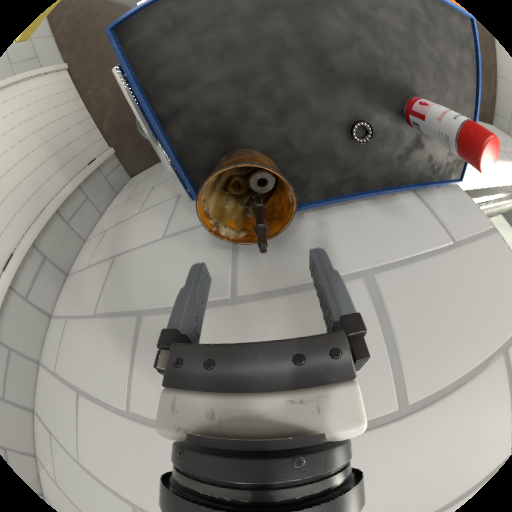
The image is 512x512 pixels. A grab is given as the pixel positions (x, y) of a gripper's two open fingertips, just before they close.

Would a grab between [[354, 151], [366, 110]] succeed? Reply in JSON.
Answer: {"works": true}

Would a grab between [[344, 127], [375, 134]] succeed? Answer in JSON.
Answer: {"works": true}

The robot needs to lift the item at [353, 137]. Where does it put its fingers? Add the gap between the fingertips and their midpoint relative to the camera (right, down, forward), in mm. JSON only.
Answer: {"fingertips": [[352, 145], [368, 116]], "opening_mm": 63, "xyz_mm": [176, -211, 250]}

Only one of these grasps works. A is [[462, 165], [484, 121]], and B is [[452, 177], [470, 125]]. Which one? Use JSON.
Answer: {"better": "A", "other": "slips"}

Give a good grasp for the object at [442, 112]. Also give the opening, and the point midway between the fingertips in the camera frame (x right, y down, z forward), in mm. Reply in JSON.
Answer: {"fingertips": [[465, 168], [482, 119]], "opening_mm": 84, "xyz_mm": [295, -151, 107]}

